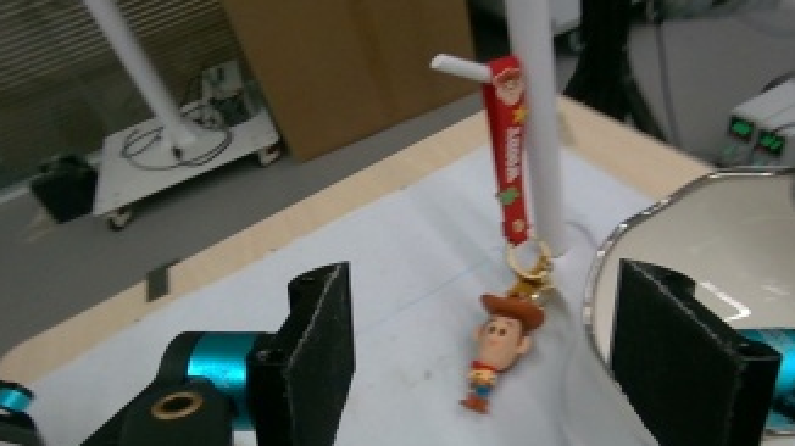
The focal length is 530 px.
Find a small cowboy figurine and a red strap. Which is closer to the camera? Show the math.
Small cowboy figurine: at (518, 315), depth ≈ 31.2 cm
Red strap: at (506, 88), depth ≈ 27.0 cm
Compare the depths: 27.0 < 31.2
Closer: red strap
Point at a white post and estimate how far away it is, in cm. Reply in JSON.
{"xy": [179, 130], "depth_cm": 198.9}
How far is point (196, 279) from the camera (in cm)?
48.5
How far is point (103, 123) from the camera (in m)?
2.303
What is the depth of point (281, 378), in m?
0.069
